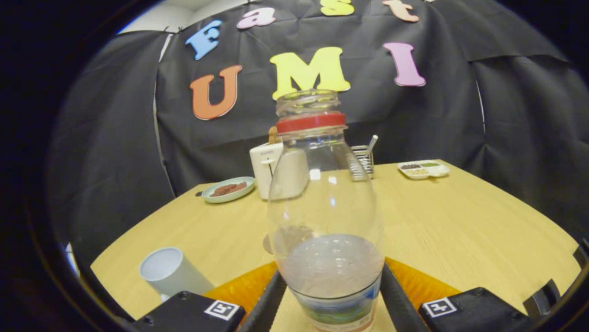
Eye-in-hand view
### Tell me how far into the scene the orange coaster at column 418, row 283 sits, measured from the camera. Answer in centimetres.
Around 7.7 centimetres.

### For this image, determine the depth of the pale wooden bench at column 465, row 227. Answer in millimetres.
Around 221 millimetres.

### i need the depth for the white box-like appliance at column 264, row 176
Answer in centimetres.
51.9 centimetres from the camera.

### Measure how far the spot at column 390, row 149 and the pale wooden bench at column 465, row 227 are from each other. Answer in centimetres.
About 59.3 centimetres apart.

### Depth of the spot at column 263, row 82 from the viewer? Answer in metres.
Maybe 0.838 metres.

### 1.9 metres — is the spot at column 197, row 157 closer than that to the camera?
yes

